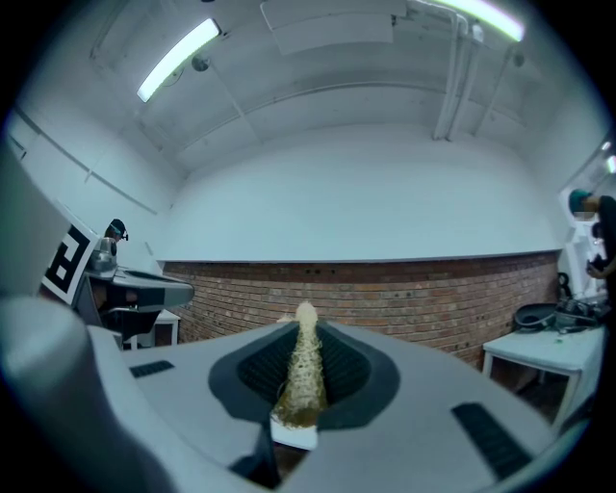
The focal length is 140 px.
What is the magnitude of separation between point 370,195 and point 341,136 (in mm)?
899

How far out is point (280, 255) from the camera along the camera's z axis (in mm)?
1042

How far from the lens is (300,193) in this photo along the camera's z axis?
1.189m

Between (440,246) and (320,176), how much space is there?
3.574ft

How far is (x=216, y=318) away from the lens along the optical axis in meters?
1.154

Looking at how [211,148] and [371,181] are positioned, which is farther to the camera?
[211,148]

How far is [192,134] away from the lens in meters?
1.443

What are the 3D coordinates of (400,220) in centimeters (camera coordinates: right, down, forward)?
(64.3, -19.4, 91.1)

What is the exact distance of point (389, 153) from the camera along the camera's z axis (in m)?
1.127

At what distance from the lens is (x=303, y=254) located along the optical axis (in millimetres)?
1002

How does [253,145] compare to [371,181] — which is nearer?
[371,181]

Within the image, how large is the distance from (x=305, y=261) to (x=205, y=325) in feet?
3.976

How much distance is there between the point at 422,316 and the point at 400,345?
110.0cm

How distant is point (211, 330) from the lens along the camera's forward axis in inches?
44.21

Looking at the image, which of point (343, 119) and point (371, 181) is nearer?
point (371, 181)

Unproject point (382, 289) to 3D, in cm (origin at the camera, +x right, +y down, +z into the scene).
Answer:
(51.0, 28.2, 92.6)

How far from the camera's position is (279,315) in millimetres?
1038

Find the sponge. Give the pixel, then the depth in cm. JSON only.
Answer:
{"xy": [303, 371], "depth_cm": 8.5}
